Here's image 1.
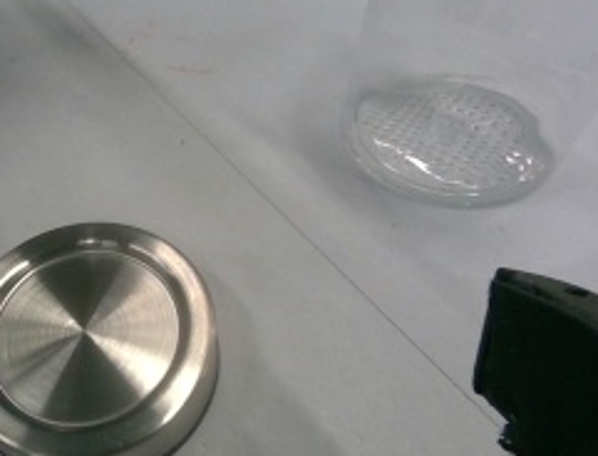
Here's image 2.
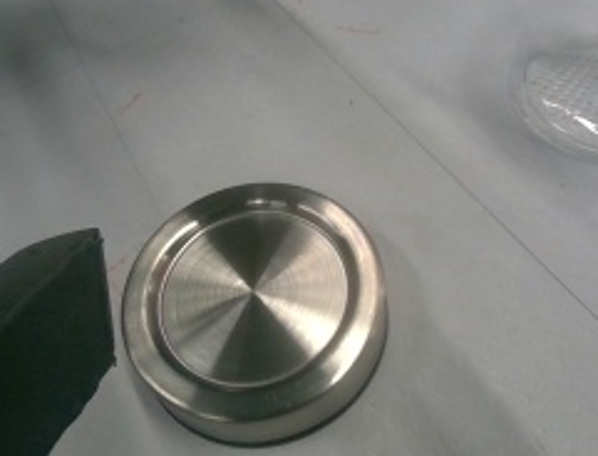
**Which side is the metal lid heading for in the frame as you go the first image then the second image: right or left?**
right

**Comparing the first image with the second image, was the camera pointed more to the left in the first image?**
no

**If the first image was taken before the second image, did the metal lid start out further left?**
yes

